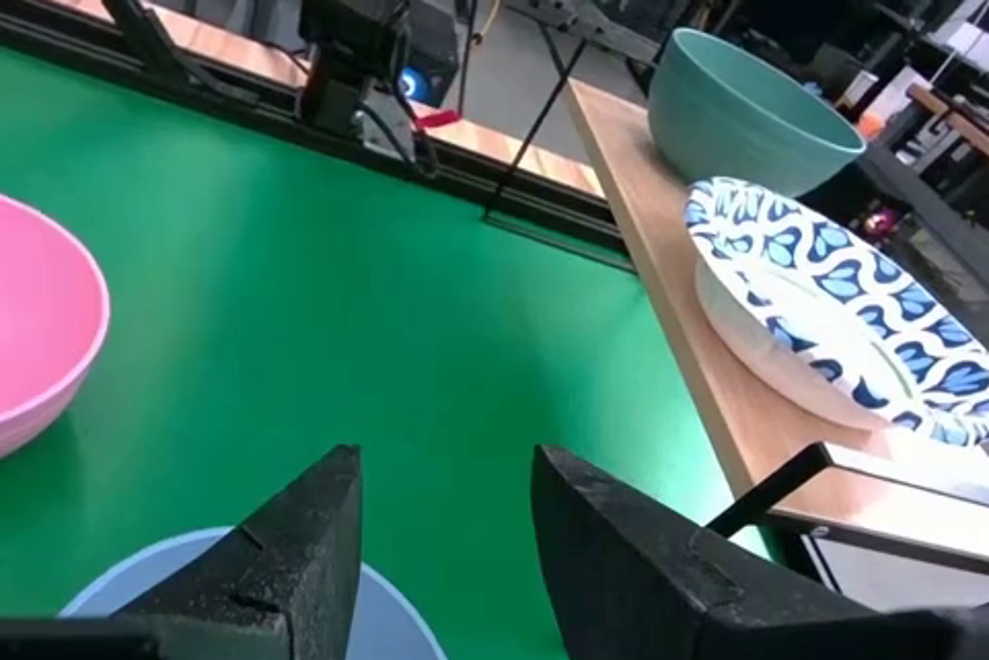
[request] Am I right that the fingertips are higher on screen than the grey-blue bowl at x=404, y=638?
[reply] Yes.
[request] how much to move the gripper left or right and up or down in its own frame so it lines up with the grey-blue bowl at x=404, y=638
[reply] The sideways and vertical offset from the gripper's axis to the grey-blue bowl at x=404, y=638 is 0.010 m to the left and 0.130 m down.
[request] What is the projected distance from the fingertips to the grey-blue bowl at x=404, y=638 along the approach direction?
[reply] Along where the gripper points, the separation between its tips and the grey-blue bowl at x=404, y=638 is 0.108 m.
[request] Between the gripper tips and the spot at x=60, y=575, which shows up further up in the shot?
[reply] In the shot, the gripper tips appear further up.
